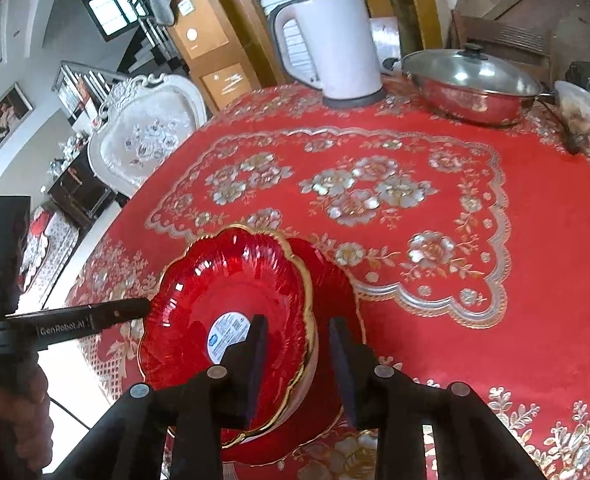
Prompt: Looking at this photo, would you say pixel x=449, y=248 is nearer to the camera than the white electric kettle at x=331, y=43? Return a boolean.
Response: True

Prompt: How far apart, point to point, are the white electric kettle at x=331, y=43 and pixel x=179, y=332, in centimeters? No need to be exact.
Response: 49

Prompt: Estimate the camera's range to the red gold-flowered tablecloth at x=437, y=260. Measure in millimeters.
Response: 224

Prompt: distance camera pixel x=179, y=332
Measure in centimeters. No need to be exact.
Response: 20

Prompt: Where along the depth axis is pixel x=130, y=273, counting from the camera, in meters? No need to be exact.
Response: 0.37

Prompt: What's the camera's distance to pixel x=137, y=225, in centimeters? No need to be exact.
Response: 46

